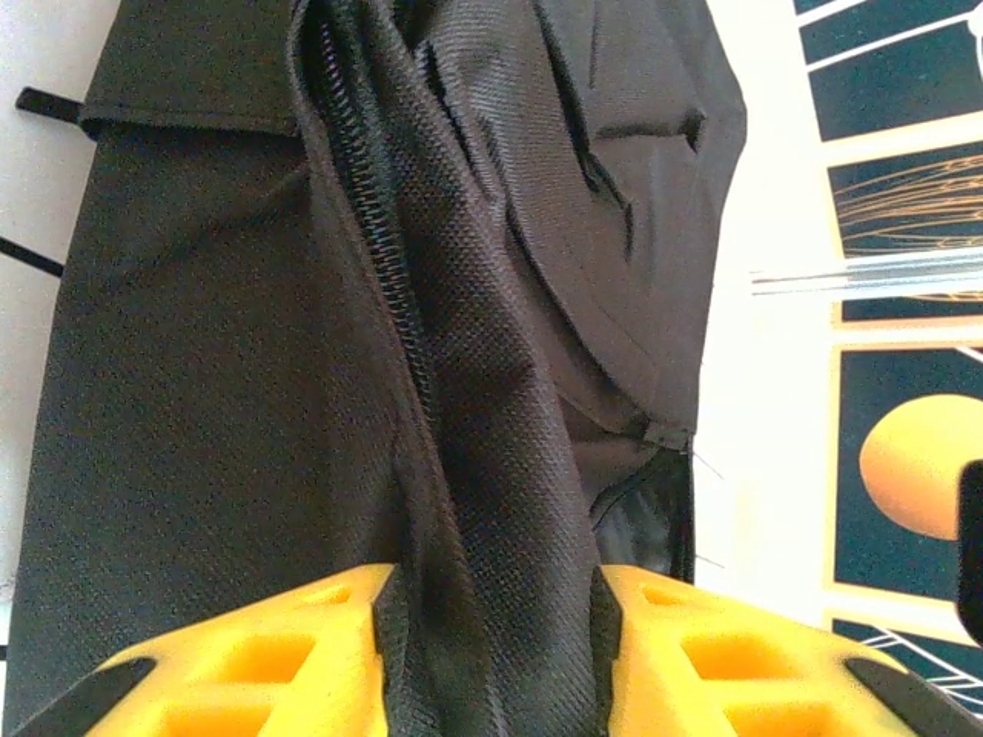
Looking at this frame, how far are the fingertips from the black zipper at x=335, y=68?
About 9.1 cm straight-line.
How far away from the viewer does the black fabric at x=240, y=449 sit?
I'd estimate 13.7 cm.
Can you see if the black fabric at x=240, y=449 is left of the fingertips?
Yes
